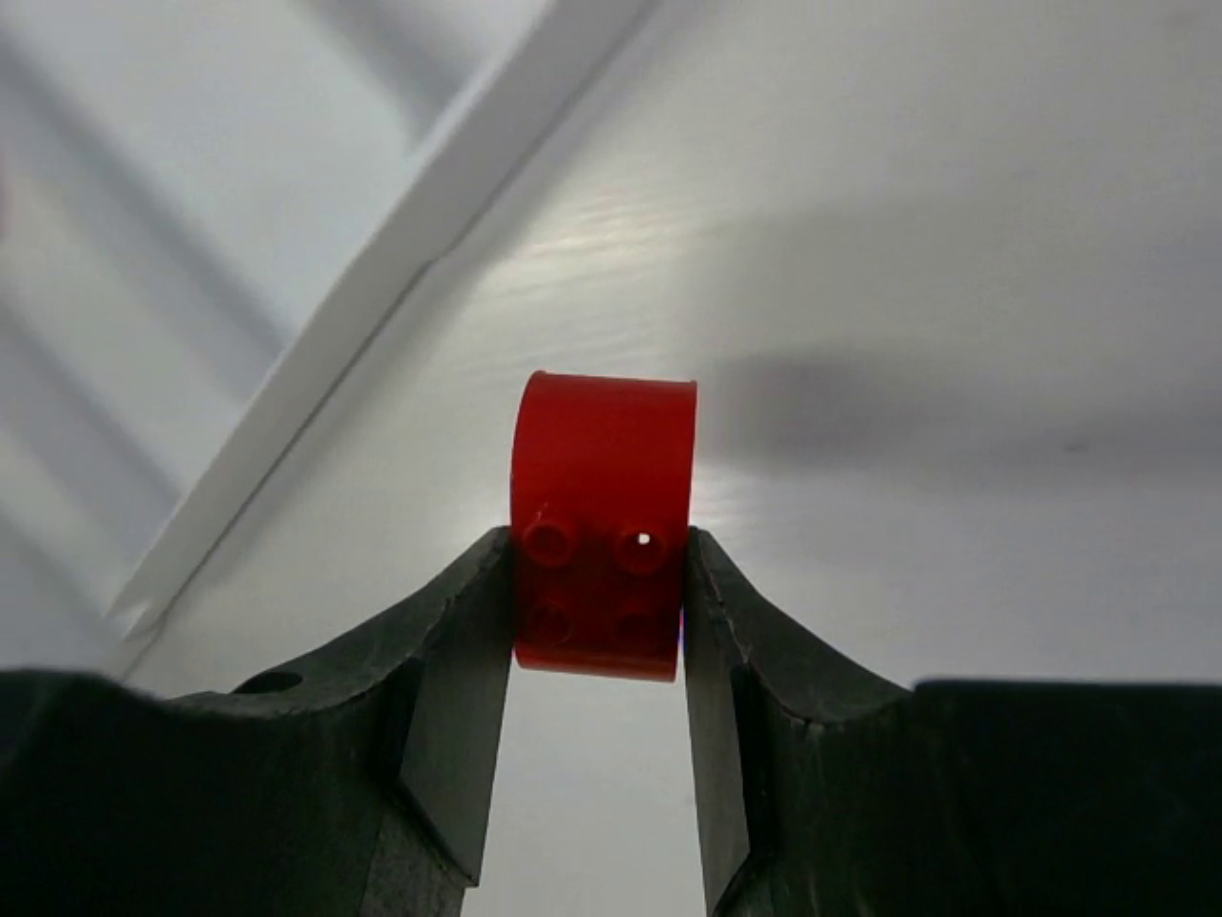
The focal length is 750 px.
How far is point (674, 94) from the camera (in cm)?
19.9
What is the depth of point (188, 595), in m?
0.294
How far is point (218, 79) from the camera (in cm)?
23.1
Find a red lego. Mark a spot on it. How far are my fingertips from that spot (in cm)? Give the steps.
Where the fingertips would meet: at (599, 548), depth: about 14.9 cm
Red lego: at (600, 486), depth: about 13.5 cm
Forward = object depth - fingertip depth = 13.5 - 14.9 = -1.4 cm
Right of the fingertips: about 0.1 cm
Down from the fingertips: about -1.3 cm
Straight-line distance = sqrt(forward^2 + right^2 + down^2) = sqrt((-1.4)^2 + 0.1^2 + (-1.3)^2) = 1.9 cm
